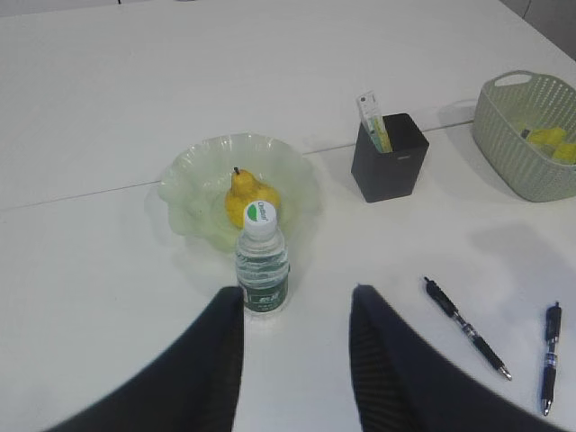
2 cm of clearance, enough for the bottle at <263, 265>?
No.
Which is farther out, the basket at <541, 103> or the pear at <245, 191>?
The basket.
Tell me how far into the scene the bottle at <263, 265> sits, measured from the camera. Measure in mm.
Roughly 448 mm.
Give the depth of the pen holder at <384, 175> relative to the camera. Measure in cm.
Roughly 61.9 cm.
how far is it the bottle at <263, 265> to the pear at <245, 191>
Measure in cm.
Roughly 15.2 cm.
